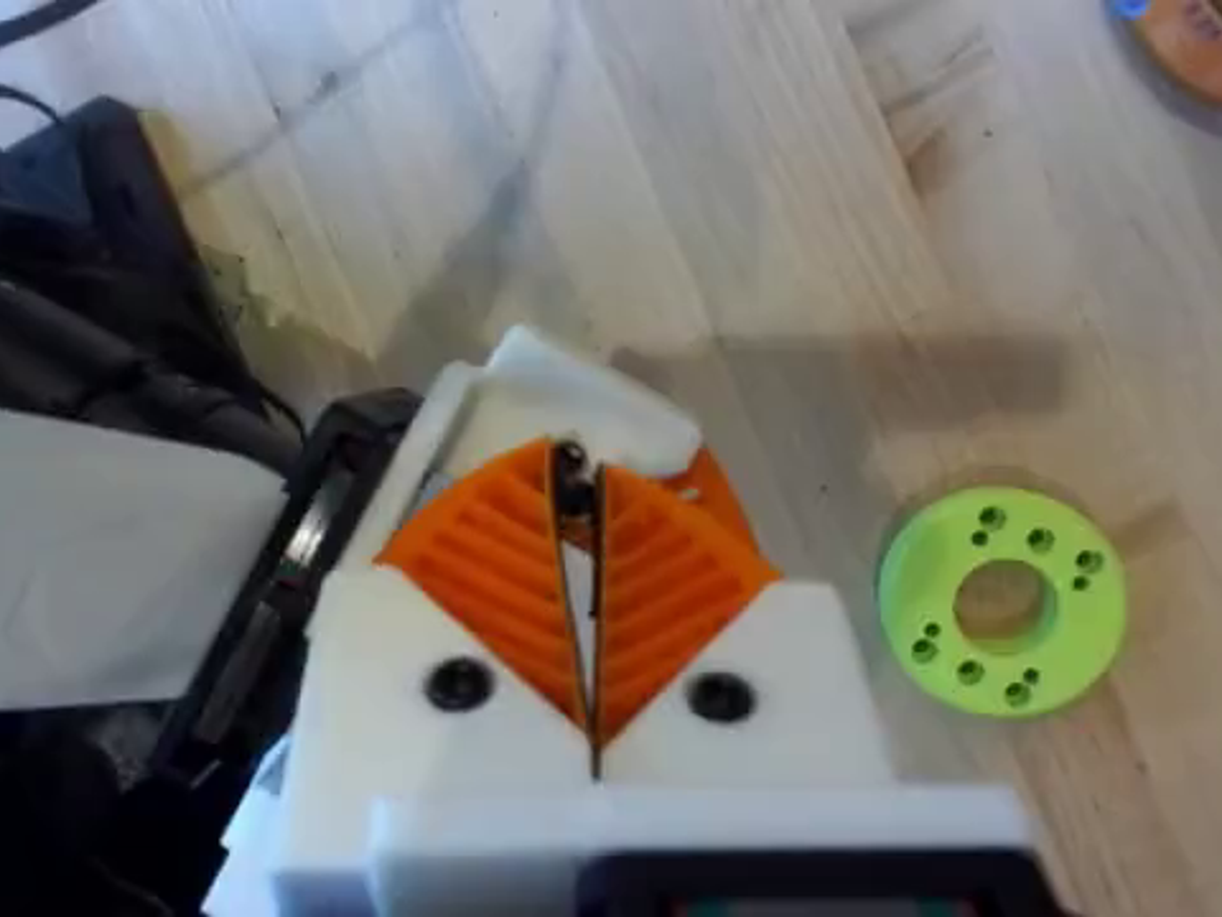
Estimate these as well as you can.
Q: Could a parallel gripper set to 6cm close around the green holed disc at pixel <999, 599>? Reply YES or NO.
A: NO
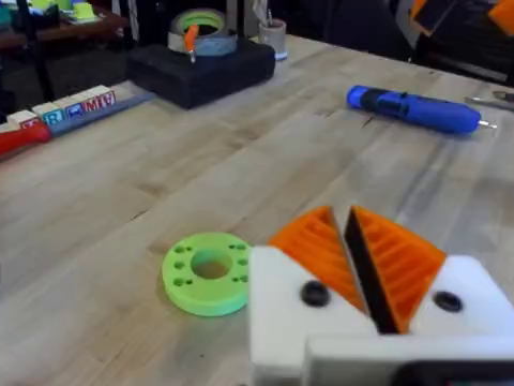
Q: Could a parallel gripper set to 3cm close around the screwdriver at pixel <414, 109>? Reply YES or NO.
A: NO
